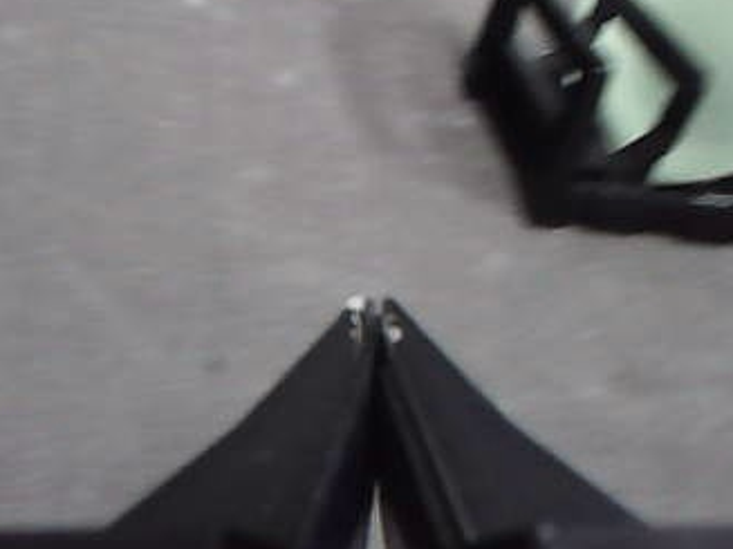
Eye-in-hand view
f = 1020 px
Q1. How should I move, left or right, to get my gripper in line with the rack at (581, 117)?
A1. right

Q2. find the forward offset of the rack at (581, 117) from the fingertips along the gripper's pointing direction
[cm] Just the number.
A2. 27.1

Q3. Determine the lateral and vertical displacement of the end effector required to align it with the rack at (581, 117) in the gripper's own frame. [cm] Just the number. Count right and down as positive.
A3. [8.4, 6.8]

